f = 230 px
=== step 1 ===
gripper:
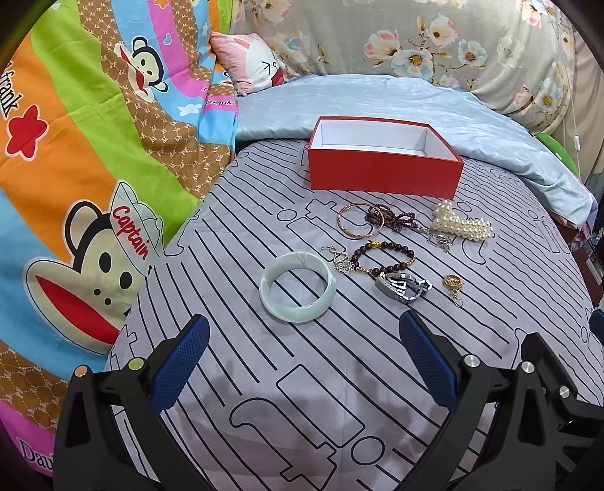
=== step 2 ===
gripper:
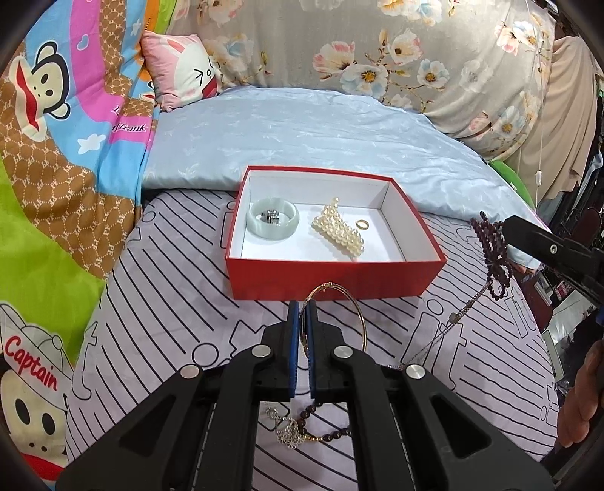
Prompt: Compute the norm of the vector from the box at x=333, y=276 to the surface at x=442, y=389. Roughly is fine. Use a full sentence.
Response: From the box at x=333, y=276 to the surface at x=442, y=389 it is 16 cm.

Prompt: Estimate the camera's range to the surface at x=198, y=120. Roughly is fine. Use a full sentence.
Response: The picture puts the surface at x=198, y=120 at a depth of 52 cm.

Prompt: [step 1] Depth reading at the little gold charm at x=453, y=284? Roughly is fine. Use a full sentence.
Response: In camera coordinates, the little gold charm at x=453, y=284 has a depth of 21 cm.

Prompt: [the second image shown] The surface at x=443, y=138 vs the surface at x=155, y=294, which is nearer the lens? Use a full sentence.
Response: Of the surface at x=443, y=138 and the surface at x=155, y=294, the one in front from the camera's view is the surface at x=155, y=294.

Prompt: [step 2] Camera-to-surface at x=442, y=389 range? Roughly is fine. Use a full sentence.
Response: Seen from the camera, the surface at x=442, y=389 lies at a depth of 5 cm.

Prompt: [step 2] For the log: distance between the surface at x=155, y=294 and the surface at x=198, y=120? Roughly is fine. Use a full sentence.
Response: The actual distance between the surface at x=155, y=294 and the surface at x=198, y=120 is close to 52 cm.

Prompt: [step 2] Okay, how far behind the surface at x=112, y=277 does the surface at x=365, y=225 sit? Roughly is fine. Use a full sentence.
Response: Along the optical axis, the surface at x=365, y=225 is offset behind the surface at x=112, y=277 by 13 cm.

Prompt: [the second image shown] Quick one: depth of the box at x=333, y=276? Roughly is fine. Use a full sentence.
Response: The box at x=333, y=276 has a depth from the camera of 21 cm.

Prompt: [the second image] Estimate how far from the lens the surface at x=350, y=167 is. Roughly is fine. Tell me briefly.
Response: The depth of the surface at x=350, y=167 is 41 cm.

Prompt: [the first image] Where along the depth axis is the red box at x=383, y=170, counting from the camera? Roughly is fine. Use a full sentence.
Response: Relative to the camera, the red box at x=383, y=170 sits at a depth of 29 cm.

